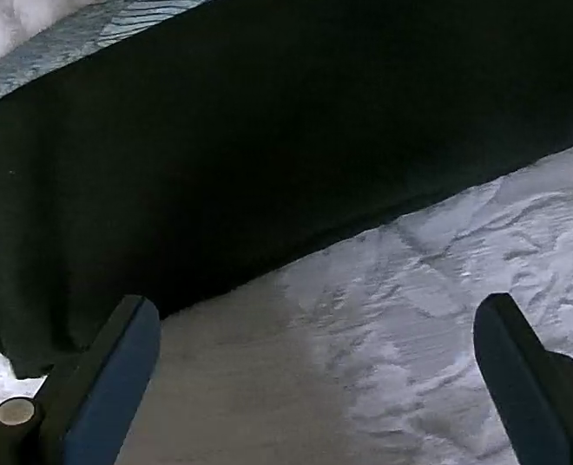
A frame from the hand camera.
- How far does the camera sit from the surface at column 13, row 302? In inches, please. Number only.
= 12.0
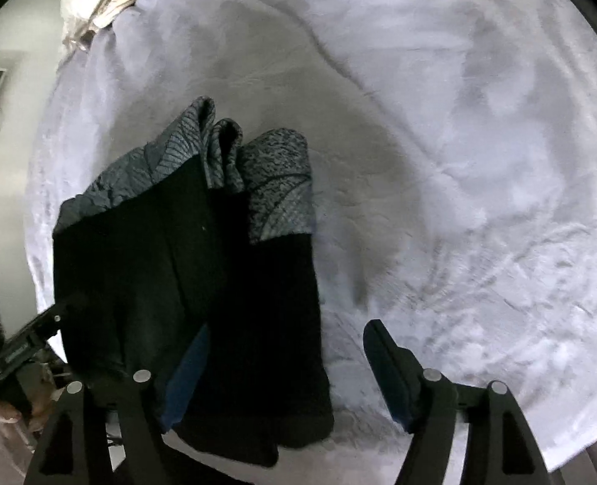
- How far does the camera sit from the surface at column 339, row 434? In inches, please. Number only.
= 5.3
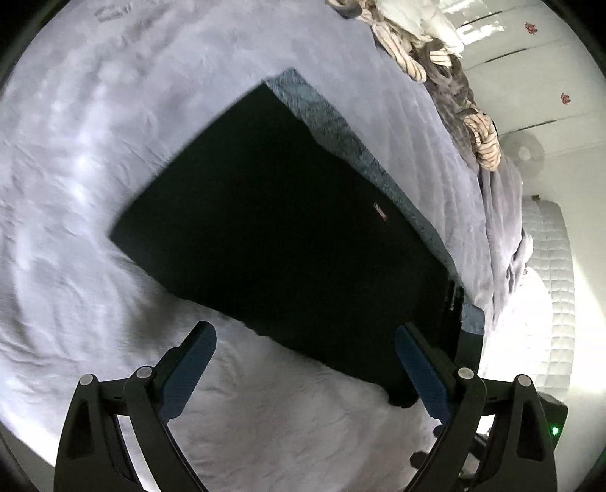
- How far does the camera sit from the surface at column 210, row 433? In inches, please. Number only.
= 5.3
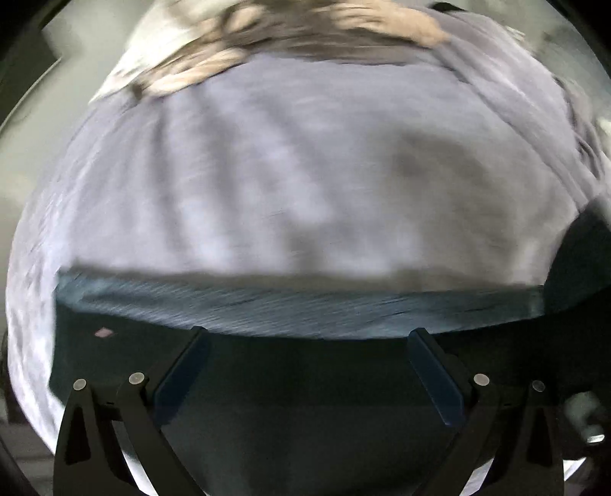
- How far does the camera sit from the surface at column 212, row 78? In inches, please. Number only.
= 12.9
